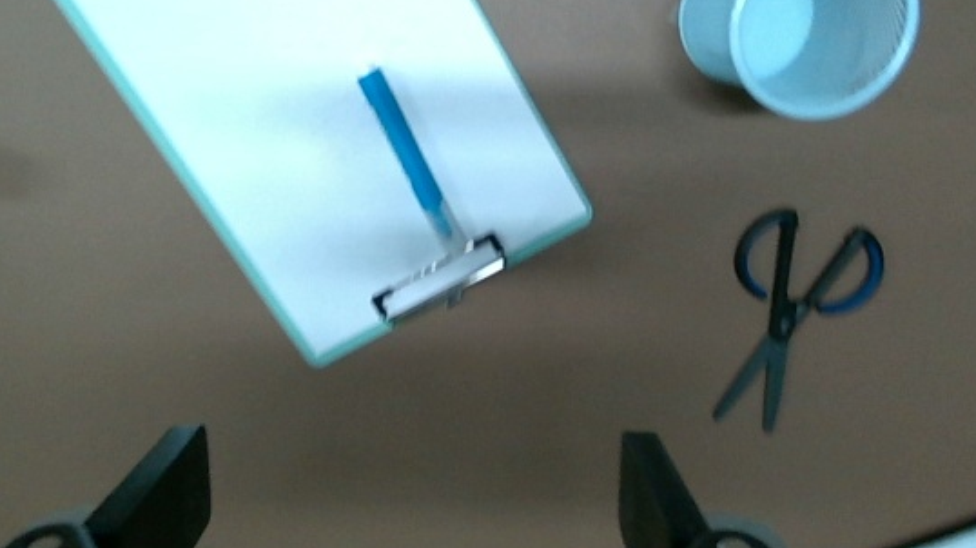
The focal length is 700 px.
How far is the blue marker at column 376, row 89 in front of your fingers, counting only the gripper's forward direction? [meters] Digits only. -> 0.275
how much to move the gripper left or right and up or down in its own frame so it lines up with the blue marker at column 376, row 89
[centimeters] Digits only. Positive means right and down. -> -4.1, -9.2
